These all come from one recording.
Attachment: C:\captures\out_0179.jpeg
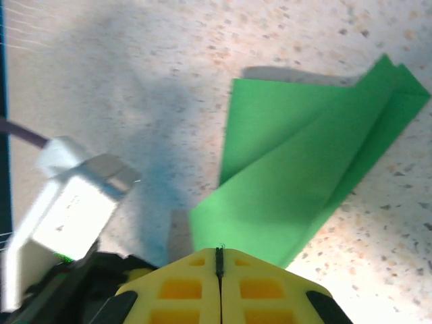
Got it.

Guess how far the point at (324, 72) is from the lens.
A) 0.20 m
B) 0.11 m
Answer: B
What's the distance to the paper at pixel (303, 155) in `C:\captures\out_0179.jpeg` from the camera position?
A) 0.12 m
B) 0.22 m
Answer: A
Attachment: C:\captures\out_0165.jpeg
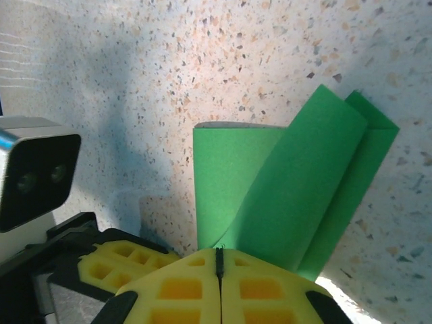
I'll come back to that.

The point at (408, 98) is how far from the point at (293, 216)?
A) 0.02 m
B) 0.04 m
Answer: B
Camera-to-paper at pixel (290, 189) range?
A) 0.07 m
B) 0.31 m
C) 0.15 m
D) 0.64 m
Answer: A
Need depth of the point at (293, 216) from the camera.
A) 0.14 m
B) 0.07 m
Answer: B
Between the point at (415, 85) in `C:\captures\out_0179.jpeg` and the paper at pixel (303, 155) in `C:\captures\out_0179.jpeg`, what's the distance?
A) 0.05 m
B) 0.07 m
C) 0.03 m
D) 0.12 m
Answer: A
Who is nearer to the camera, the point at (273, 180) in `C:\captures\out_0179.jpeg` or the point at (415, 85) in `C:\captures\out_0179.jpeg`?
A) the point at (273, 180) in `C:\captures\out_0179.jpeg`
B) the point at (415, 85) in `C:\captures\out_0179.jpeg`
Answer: B
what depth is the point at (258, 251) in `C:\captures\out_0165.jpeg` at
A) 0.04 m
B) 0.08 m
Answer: B
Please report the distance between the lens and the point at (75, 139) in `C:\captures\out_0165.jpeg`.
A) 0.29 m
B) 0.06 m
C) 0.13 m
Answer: C
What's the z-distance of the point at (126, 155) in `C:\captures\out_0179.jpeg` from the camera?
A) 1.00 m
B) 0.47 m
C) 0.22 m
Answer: C
